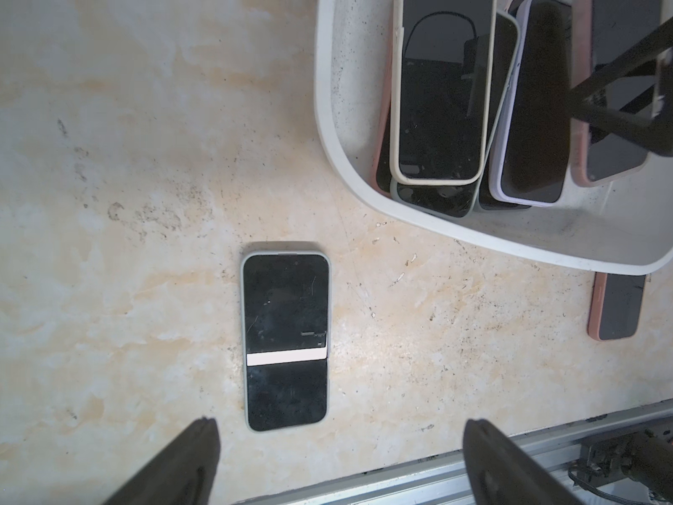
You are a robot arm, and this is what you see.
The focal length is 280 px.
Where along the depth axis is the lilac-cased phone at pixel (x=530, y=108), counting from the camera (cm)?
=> 23.2 centimeters.
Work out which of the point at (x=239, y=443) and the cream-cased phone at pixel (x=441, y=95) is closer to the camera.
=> The cream-cased phone at pixel (x=441, y=95).
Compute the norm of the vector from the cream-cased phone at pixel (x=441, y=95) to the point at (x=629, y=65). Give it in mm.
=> 97 millimeters.
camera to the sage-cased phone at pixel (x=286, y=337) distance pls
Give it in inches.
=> 9.2 inches.
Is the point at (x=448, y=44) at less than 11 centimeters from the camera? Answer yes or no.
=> No.
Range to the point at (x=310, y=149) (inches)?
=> 9.1 inches.
